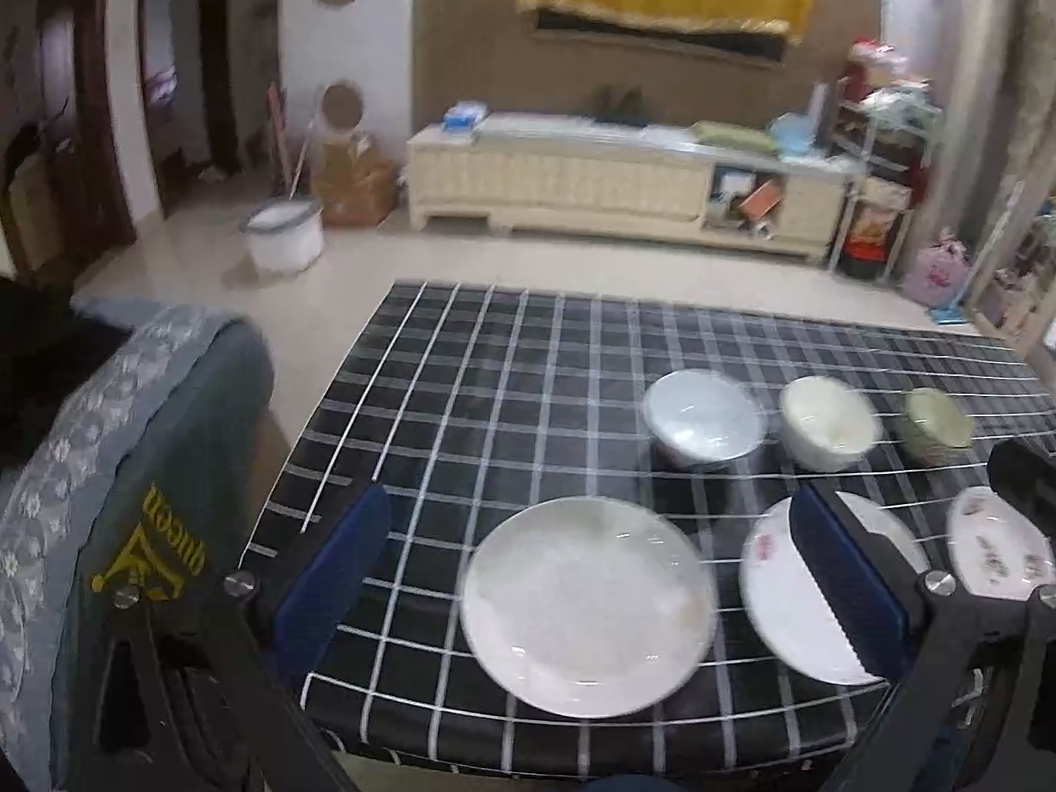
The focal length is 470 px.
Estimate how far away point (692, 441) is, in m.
0.460
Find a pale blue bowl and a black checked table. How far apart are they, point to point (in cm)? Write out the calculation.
Pale blue bowl: at (704, 419), depth ≈ 47.0 cm
Black checked table: at (503, 380), depth ≈ 52.3 cm
Difference across the image ≈ 21.6 cm
Depth difference = 52.3 - 47.0 = 5.3 cm
Straight-line distance = √(difference across the image² + depth difference²) = √(21.6² + 5.3²) = 22.2 cm
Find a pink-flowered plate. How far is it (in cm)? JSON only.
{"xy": [766, 566], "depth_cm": 34.4}
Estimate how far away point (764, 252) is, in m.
1.879
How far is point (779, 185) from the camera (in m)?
1.688
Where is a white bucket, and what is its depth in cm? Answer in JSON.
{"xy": [283, 234], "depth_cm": 137.9}
